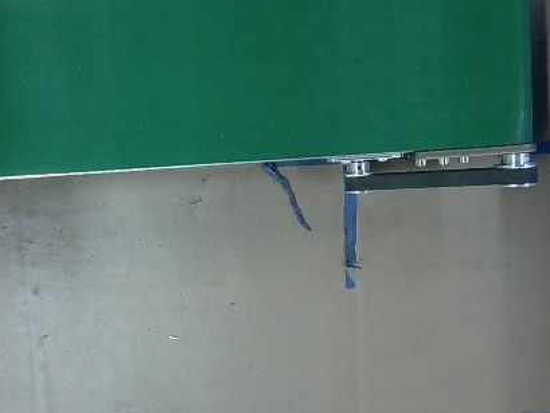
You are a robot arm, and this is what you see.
Check whether the distance from the camera to pixel (476, 108) is below 60 cm. Answer yes or no.
=> yes
What is the direct line distance between pixel (346, 121) and pixel (218, 117)? Tell me briefly.
=> About 8.2 cm, straight-line.
Range to pixel (285, 82)? Tell me briefly.
=> Estimated at 40.0 cm.
I'd like the distance from the camera to pixel (218, 117). Tell me briefly.
=> About 40.1 cm from the camera.
